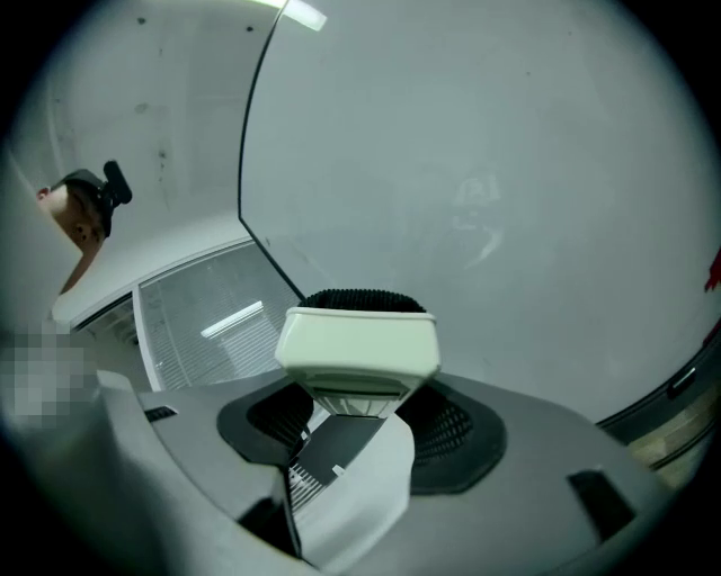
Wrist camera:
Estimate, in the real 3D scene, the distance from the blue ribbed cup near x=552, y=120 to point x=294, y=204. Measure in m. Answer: not in frame
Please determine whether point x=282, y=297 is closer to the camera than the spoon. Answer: no spoon in view
